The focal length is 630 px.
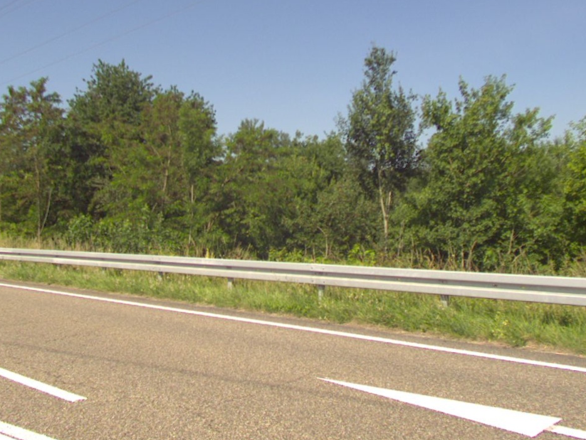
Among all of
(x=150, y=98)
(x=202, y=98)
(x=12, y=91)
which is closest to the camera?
(x=12, y=91)

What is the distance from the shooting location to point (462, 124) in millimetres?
16116

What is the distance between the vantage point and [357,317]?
879 centimetres

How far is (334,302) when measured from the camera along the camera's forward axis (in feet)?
30.5

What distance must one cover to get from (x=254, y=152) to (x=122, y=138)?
39.3ft

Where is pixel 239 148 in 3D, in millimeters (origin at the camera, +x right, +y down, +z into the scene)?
(-2112, -2708, 24338)

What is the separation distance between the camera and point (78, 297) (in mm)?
11967

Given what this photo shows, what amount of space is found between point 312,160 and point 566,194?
17.8 meters

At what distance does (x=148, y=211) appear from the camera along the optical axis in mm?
22263

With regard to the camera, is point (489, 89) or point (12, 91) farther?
point (12, 91)

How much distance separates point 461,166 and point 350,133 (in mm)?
2787

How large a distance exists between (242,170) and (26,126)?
46.0 feet

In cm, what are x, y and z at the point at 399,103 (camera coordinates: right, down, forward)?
(269, -289, 1629)

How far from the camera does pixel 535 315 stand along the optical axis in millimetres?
8259

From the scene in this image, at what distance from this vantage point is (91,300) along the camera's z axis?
460 inches

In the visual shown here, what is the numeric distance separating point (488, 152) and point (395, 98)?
103 inches

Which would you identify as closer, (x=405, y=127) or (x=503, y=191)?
(x=405, y=127)

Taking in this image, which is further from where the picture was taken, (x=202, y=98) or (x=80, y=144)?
(x=202, y=98)

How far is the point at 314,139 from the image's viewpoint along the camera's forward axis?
37.7 metres

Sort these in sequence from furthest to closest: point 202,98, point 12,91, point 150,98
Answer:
point 202,98 > point 150,98 > point 12,91

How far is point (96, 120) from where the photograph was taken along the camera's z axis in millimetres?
35875

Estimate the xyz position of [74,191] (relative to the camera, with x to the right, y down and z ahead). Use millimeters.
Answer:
(-13913, -1764, 38585)

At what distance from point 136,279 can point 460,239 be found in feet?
25.0
